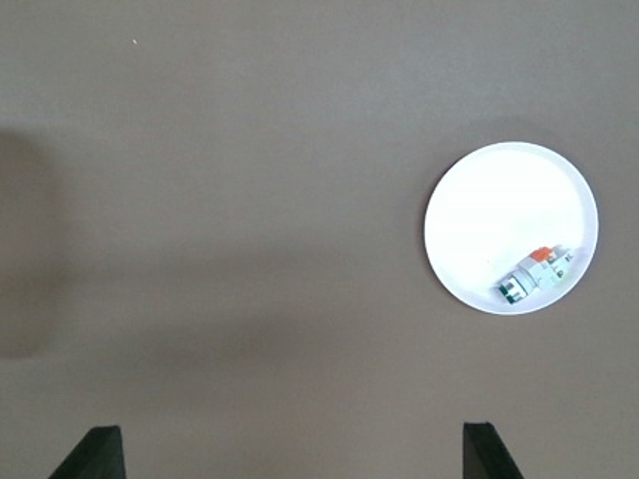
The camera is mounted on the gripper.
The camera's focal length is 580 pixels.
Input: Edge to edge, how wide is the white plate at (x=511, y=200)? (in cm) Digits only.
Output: 18.3
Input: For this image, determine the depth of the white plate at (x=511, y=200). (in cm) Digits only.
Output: 61.6
